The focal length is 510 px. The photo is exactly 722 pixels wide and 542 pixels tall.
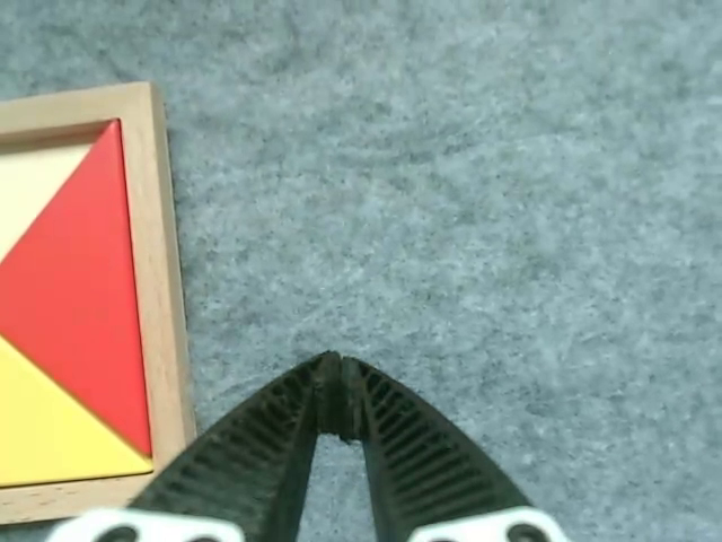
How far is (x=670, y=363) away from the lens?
143 mm

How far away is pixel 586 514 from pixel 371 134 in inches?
4.93

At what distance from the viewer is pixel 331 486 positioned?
0.482 feet

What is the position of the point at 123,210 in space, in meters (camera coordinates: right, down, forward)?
(-0.071, -0.017, 0.145)

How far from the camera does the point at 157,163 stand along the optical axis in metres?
0.15

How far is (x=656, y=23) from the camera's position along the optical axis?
0.15 m

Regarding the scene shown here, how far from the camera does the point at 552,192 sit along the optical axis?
150 mm

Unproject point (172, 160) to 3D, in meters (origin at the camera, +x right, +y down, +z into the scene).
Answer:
(-0.061, -0.034, 0.155)

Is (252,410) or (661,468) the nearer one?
(252,410)

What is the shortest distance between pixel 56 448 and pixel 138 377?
0.097ft

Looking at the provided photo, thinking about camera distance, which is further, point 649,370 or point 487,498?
point 649,370

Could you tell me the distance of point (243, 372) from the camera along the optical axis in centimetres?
14.9

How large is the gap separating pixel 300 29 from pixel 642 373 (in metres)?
0.14

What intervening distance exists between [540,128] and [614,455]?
96mm

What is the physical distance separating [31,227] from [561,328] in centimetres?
15.4

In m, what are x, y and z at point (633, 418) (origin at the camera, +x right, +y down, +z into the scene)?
(0.073, 0.041, 0.143)

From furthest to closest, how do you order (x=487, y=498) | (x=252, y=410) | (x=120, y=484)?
1. (x=120, y=484)
2. (x=252, y=410)
3. (x=487, y=498)

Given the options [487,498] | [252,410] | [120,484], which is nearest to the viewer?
[487,498]

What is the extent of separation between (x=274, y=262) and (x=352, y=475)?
6.6 centimetres

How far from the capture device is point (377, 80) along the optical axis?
0.15 m

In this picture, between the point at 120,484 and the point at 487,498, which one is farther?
the point at 120,484

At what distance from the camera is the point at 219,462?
8.8 cm

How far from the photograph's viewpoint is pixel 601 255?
0.15 meters
